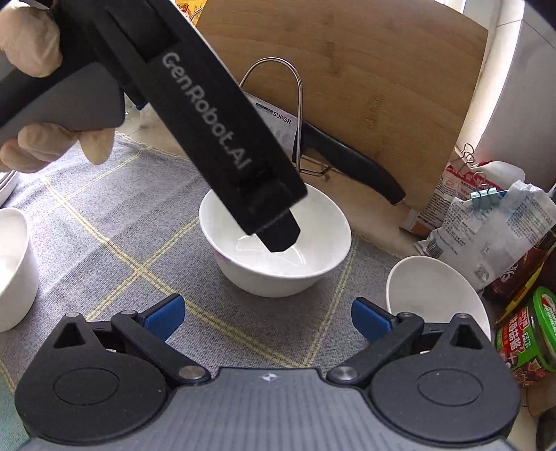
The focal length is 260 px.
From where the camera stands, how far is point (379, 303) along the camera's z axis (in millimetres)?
211

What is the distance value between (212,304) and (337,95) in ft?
0.78

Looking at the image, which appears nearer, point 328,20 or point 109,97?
point 109,97

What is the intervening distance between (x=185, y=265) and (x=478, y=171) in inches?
13.61

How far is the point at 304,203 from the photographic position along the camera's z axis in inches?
8.89

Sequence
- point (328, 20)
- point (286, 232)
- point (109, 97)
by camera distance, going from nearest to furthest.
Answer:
1. point (109, 97)
2. point (286, 232)
3. point (328, 20)

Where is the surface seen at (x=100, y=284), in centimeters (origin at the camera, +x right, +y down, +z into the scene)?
(-13.6, 3.8, 17.6)

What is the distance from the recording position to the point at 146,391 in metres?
0.04

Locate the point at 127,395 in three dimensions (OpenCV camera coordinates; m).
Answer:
(-0.031, 0.034, 0.042)

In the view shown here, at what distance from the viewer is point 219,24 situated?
0.813ft

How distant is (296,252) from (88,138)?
18.6 cm

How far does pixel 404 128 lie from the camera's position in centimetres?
22.5

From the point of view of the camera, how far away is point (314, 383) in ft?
0.17

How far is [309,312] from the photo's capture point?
0.20 metres

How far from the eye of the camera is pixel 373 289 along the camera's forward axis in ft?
0.73

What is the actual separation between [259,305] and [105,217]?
177 millimetres

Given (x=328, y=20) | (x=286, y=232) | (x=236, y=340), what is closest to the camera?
(x=286, y=232)

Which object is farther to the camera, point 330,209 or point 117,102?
point 330,209

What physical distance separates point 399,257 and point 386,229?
0.05 meters

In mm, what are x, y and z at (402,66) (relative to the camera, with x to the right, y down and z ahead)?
(140, -180, 200)

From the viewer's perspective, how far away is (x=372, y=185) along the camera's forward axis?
0.779 ft

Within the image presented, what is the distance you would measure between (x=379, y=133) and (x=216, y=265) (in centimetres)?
20.7

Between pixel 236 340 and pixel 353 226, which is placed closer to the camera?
pixel 236 340
